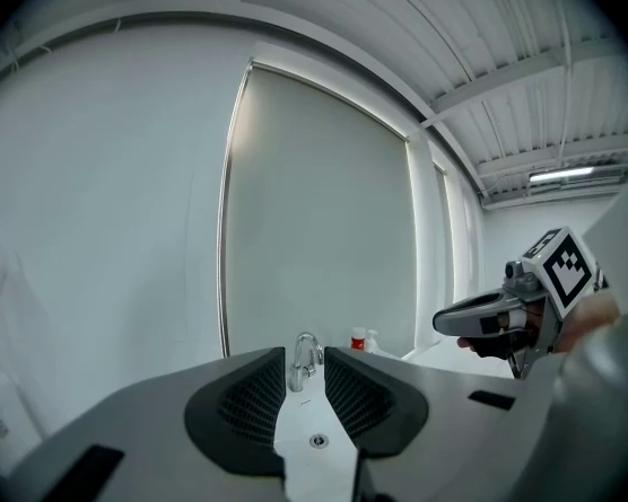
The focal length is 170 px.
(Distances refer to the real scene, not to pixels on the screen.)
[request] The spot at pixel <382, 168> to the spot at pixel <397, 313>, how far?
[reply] 111.6 cm
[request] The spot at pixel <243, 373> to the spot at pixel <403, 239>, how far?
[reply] 142.3 cm
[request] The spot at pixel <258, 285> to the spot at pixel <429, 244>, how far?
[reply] 140.3 cm
